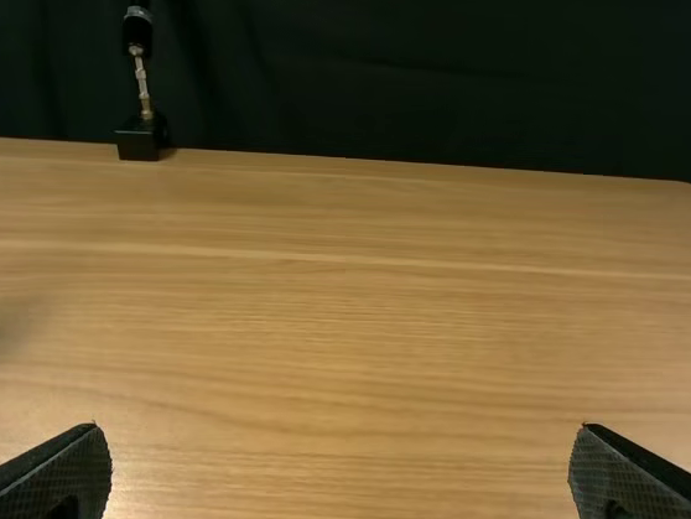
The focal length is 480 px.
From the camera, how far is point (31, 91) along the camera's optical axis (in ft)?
2.20

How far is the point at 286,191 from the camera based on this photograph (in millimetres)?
522

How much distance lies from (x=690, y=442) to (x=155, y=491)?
304 mm

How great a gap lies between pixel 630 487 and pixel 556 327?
0.31 m

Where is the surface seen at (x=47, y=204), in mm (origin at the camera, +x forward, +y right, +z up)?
(463, -291, 53)

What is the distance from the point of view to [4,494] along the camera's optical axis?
6.5 cm

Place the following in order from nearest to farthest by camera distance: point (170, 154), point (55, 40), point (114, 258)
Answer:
point (114, 258) < point (170, 154) < point (55, 40)

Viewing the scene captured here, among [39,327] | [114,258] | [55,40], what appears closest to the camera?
[39,327]

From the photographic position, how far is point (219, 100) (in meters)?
0.69

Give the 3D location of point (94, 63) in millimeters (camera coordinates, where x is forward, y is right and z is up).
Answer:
(647, -339, 265)

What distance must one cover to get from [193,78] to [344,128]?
8.72 inches

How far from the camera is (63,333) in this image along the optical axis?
1.041ft

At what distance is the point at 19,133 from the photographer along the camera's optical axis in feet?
2.31

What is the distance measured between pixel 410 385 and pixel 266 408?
0.298 ft

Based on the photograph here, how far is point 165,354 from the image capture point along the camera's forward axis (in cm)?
30.9

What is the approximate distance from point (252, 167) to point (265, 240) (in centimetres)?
16.6

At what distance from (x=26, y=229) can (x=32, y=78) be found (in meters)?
0.36

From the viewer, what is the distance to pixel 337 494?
238 millimetres

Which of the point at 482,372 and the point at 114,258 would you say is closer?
the point at 482,372

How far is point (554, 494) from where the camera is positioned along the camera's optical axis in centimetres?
24.7

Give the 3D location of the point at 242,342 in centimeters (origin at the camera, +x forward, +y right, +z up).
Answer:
(32.4, -7.0, -5.7)

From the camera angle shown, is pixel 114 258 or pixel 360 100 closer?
pixel 114 258
